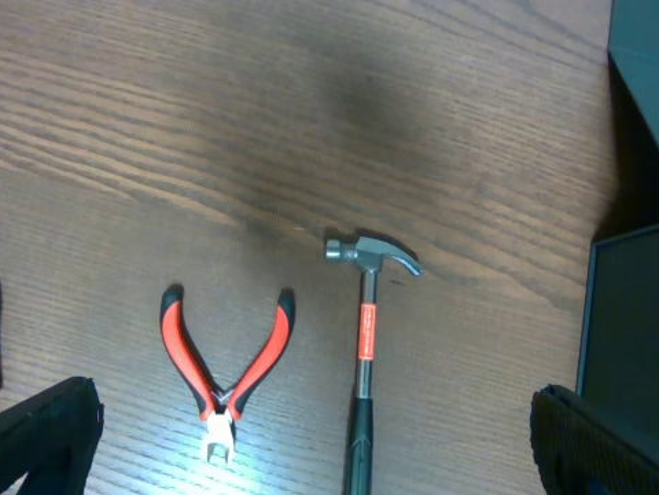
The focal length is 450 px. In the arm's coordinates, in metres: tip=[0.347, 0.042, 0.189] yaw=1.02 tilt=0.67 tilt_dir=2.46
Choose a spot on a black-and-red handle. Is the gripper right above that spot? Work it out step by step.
Black-and-red handle: at (278, 343)
Where the gripper would land: (285, 363)
Error right in the picture ≈ -0.005 m
Error up in the picture ≈ 0.013 m
Picture right, in the arm's axes = (cos(yaw), sin(yaw)) = (cos(1.02), sin(1.02)) = (0.523, 0.852)
Picture up, in the arm's axes = (-sin(yaw), cos(yaw)) = (-0.852, 0.523)
Move = error right × picture right + error up × picture up = -0.005 × (0.523, 0.852) + 0.013 × (-0.852, 0.523) = (-0.014, 0.003) m
Goal = tip + move = (0.347, 0.042) + (-0.014, 0.003) = (0.333, 0.045) m
Distance to move = √((-0.014)² + 0.003²) = 0.014 m
Lined up (within 0.02 m)? 0.014 < 0.02, so yes
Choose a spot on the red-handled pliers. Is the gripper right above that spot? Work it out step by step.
Red-handled pliers: at (220, 403)
Where the gripper would land: (285, 363)
Error right in the picture ≈ -0.040 m
Error up in the picture ≈ -0.023 m
Picture right, in the arm's axes = (cos(yaw), sin(yaw)) = (cos(1.02), sin(1.02)) = (0.523, 0.852)
Picture up, in the arm's axes = (-sin(yaw), cos(yaw)) = (-0.852, 0.523)
Move = error right × picture right + error up × picture up = -0.040 × (0.523, 0.852) + (-0.023) × (-0.852, 0.523) = (-0.001, -0.046) m
Goal = tip + move = (0.347, 0.042) + (-0.001, -0.046) = (0.346, -0.004) m
Distance to move = √((-0.001)² + (-0.046)²) = 0.046 m
Lined up (within 0.02 m)? 0.046 ≥ 0.02, so no
